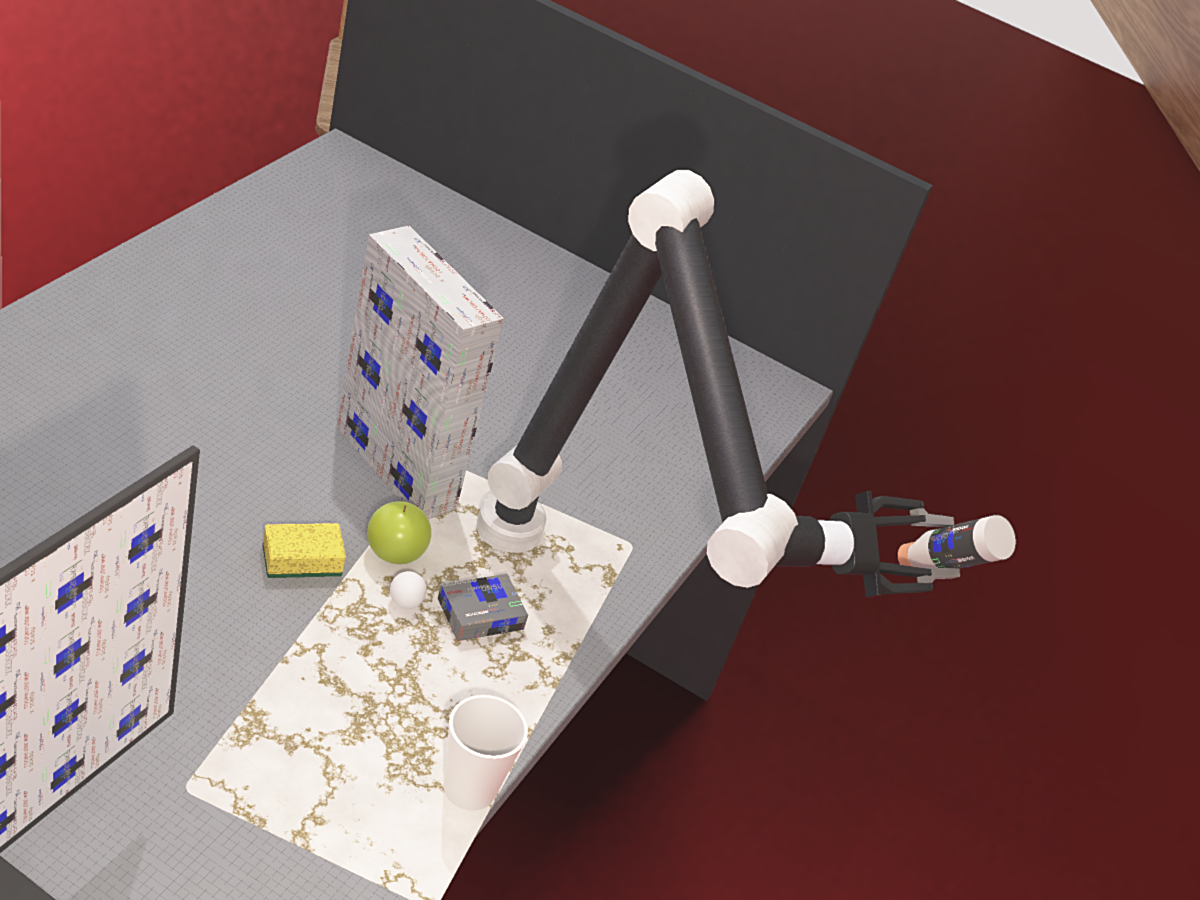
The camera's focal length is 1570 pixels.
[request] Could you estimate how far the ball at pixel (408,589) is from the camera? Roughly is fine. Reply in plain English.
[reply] Approximately 1.8 metres.
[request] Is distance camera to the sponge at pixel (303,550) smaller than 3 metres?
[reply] yes
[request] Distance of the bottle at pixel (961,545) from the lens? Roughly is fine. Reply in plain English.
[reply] Looks like 1.6 metres.
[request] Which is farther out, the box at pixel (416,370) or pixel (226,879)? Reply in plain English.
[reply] The box at pixel (416,370).
